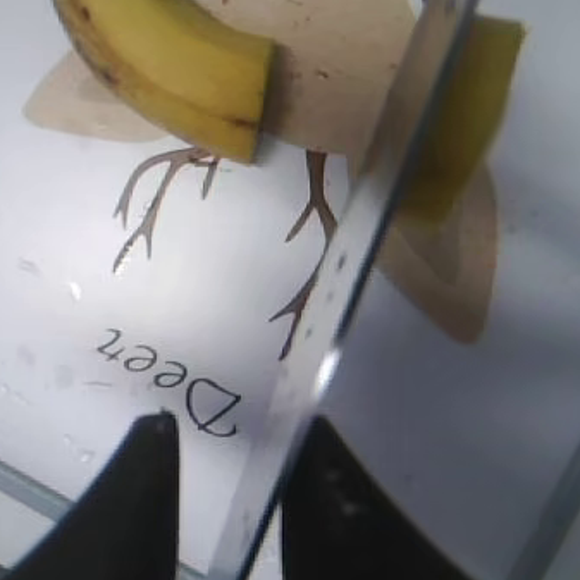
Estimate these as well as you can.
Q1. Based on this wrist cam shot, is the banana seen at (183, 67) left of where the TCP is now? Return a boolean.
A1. True

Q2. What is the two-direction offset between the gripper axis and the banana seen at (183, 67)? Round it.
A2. To line the gripper up with the banana seen at (183, 67) in its own frame, it should move 0.01 m left and 0.04 m up.

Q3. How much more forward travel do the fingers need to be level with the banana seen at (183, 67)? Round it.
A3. The forward offset of the banana seen at (183, 67) from the gripper's fingertips along the approach axis is 0.11 m.

